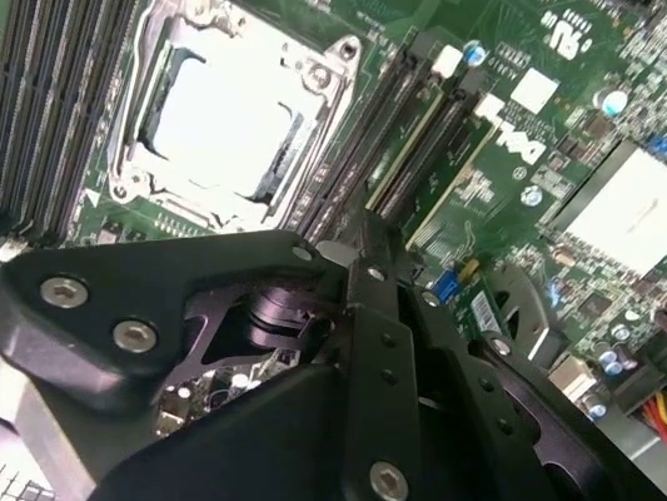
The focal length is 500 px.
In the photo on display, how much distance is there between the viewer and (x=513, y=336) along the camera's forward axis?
0.17 metres

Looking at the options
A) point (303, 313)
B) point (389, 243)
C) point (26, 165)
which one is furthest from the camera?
point (26, 165)

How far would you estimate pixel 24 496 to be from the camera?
28.9 centimetres

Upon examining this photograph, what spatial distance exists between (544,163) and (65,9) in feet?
0.61

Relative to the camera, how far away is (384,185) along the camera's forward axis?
20.0cm

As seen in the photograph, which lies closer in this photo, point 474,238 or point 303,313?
point 303,313

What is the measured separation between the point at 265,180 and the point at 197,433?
14.2 centimetres

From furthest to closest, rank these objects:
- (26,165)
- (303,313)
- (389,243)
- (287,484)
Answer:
1. (26,165)
2. (389,243)
3. (303,313)
4. (287,484)

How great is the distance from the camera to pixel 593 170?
196 millimetres

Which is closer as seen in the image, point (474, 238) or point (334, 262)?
point (334, 262)

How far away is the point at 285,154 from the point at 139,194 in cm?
6.6

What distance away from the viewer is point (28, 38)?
0.586ft

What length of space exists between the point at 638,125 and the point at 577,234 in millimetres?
47

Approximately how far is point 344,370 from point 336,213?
0.13 m

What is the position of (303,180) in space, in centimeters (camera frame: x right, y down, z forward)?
(-1.2, -2.8, 20.1)

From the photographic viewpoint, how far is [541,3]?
16.9cm

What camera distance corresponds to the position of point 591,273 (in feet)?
0.72

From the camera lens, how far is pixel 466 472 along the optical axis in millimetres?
80

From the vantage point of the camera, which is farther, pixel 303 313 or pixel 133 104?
pixel 133 104

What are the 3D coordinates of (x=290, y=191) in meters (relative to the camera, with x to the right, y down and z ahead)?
(-0.017, -0.024, 0.203)

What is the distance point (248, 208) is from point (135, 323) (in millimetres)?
133

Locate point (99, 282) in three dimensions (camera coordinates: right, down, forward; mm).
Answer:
(-37, 5, 79)

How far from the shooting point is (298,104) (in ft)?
0.60
